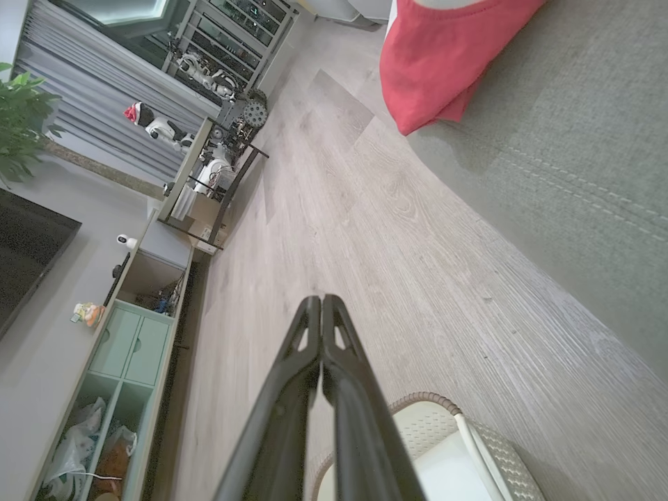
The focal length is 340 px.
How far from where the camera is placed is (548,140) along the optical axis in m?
0.231

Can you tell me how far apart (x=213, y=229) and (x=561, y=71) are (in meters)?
2.354

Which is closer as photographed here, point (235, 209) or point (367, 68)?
point (367, 68)

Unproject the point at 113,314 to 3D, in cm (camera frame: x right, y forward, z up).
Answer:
(-111.0, 170.7, -32.3)

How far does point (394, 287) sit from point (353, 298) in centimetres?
14.1

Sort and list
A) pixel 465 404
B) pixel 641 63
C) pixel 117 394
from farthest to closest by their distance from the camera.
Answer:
pixel 117 394, pixel 465 404, pixel 641 63

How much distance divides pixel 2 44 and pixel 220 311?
331.4 centimetres

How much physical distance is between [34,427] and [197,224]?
138.1 cm

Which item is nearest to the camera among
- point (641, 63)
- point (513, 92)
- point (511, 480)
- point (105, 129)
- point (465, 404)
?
point (641, 63)

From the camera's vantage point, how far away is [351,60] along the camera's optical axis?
5.828 ft

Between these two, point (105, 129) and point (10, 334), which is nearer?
point (10, 334)

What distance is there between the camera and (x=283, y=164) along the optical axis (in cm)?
202.0

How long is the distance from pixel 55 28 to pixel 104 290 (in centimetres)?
263.3

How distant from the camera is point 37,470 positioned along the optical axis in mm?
1183

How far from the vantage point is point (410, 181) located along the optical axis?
93.0 cm

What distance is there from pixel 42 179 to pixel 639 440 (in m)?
3.555

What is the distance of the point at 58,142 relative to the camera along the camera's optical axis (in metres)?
2.997

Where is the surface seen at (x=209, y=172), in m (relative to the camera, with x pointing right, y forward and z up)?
(-1.101, 3.053, 0.687)

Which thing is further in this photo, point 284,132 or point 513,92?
point 284,132

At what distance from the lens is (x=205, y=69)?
119.15 inches

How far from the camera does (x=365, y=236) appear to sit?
0.994m

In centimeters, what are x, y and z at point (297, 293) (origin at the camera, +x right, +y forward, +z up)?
(-12.5, 119.5, -14.9)

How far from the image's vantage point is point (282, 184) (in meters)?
1.862
